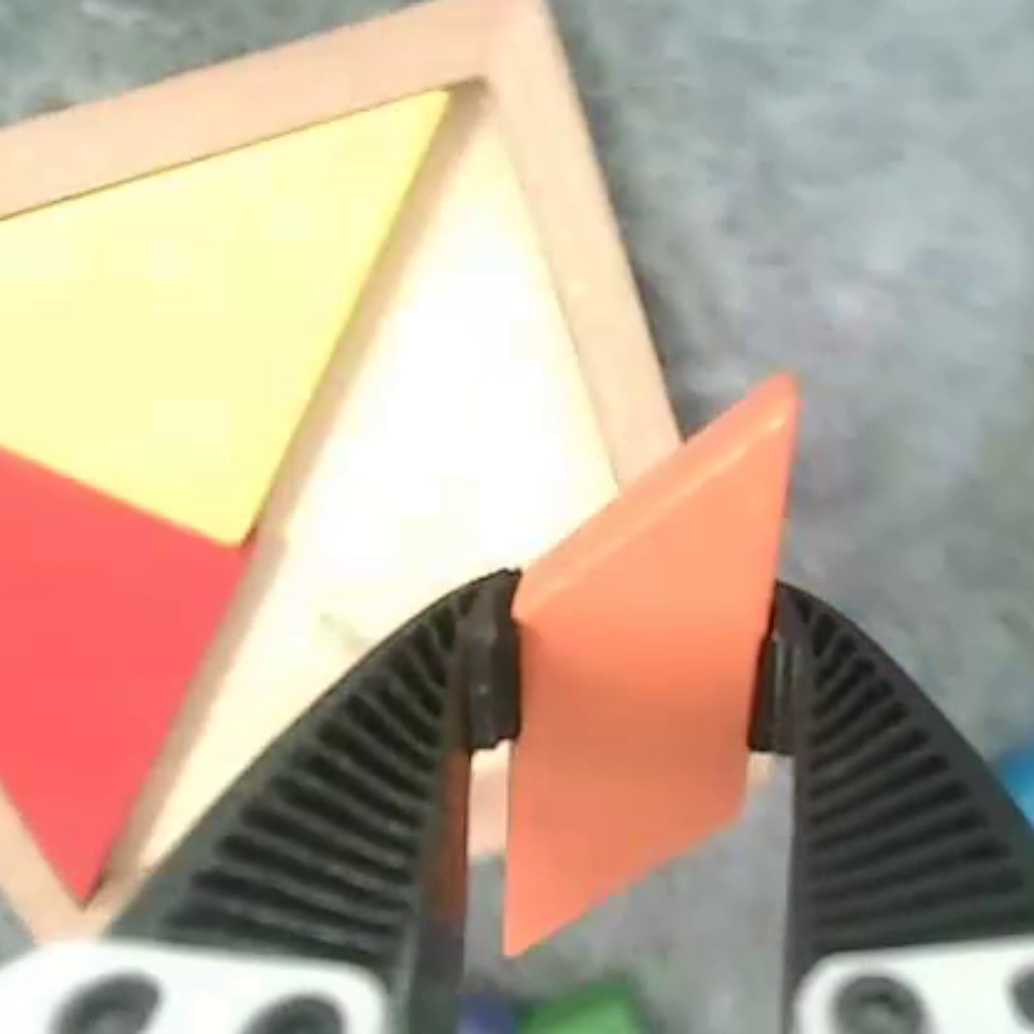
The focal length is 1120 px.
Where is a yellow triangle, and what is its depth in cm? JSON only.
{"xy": [199, 318], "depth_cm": 15.3}
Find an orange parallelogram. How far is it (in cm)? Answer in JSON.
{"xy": [645, 700], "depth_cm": 12.6}
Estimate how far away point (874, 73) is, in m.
0.16
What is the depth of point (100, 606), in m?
0.17
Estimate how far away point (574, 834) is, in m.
0.14
